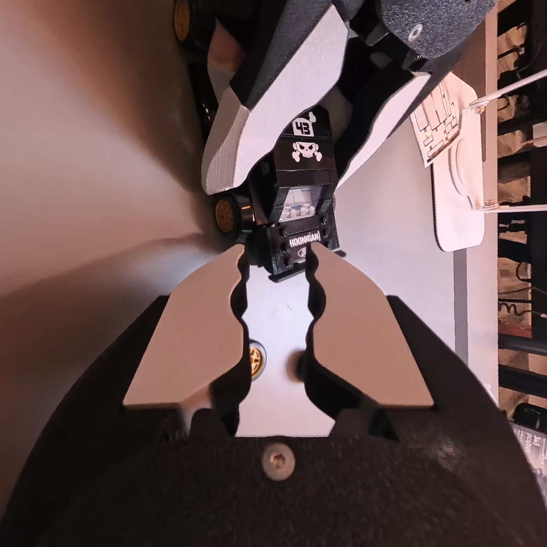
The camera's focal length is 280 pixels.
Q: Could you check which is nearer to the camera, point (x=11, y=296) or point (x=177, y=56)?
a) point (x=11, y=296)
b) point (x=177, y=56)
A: a
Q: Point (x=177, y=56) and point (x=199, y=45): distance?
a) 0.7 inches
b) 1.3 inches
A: a
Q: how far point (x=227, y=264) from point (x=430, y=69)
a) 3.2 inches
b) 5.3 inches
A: b
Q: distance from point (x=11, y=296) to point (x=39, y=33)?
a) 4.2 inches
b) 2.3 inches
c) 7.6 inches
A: a
